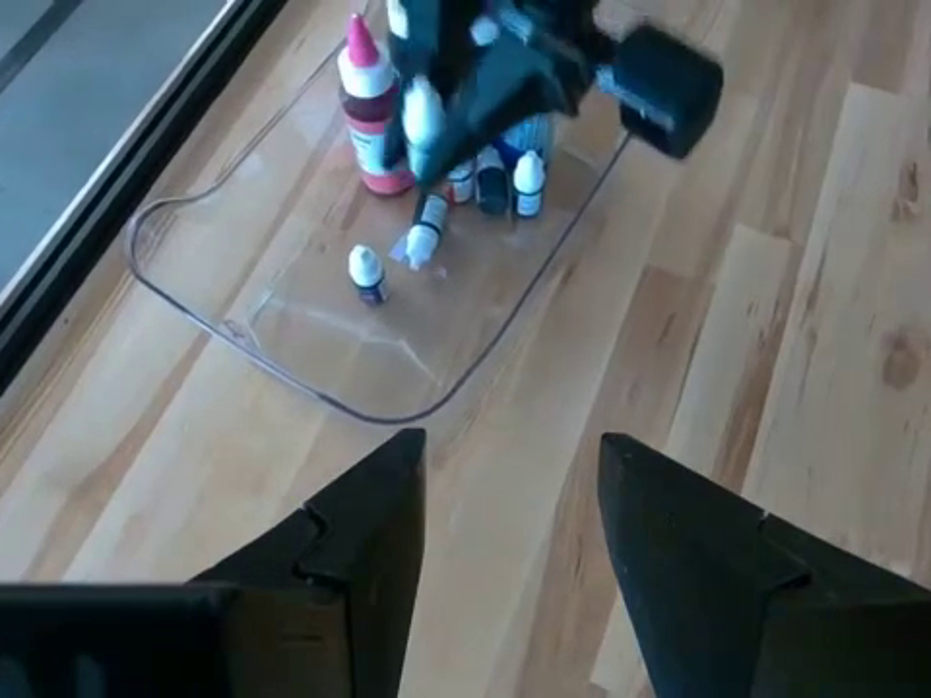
Looking through the camera, the larger red bottle at (369,78) is about 0.319 m away.
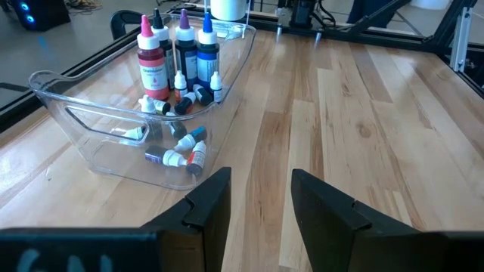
Looking through the camera, the larger red bottle at (150,52) is about 0.331 m away.
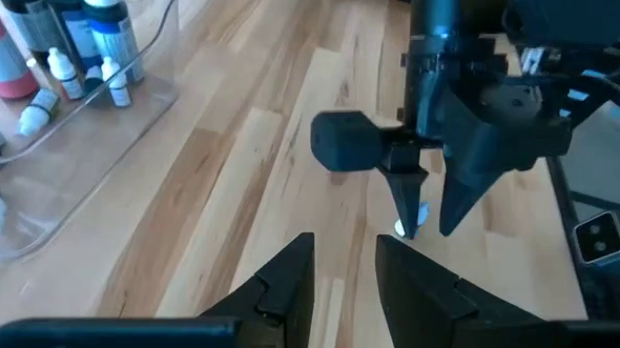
Looking through the camera, the larger red bottle at (5,72) is about 0.294 m away.
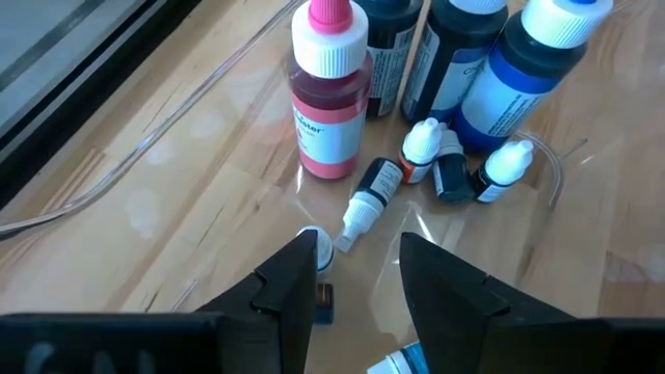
Looking through the camera, the larger red bottle at (330,61) is about 0.117 m away.
